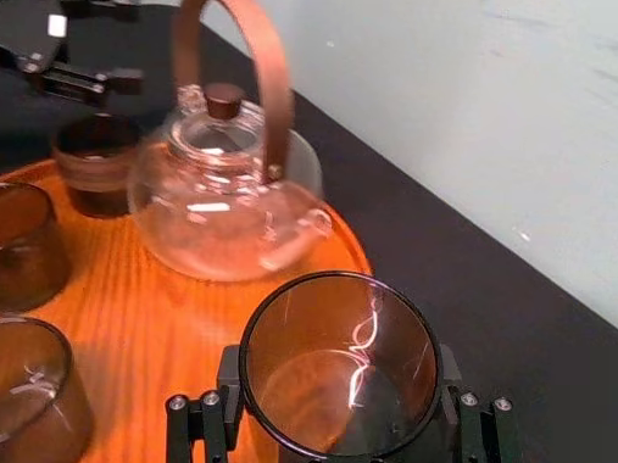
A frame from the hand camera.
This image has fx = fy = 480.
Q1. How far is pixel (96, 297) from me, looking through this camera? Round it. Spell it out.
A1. thirty-three centimetres

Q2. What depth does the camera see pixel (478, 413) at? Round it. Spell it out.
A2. fifteen centimetres

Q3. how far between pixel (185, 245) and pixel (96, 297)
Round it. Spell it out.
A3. seven centimetres

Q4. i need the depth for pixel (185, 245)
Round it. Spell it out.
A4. thirty-two centimetres

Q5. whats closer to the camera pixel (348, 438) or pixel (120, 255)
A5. pixel (348, 438)

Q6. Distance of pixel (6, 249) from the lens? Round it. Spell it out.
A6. twenty-eight centimetres

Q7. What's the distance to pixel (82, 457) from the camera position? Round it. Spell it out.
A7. twenty-five centimetres

